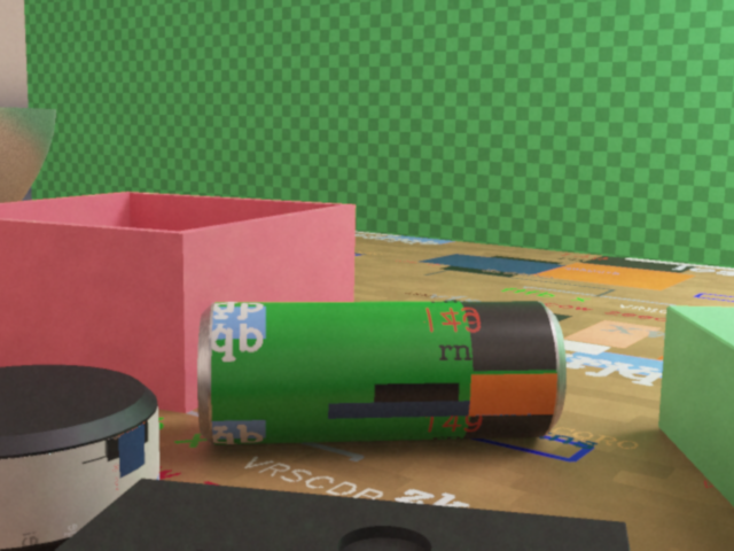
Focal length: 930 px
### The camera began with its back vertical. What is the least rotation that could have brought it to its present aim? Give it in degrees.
9

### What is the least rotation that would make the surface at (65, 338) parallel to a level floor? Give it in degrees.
90

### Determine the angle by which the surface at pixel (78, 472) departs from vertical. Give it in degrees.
0

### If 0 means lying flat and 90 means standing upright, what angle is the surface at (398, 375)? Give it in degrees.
79

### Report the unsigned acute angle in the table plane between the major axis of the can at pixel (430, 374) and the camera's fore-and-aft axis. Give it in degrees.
84

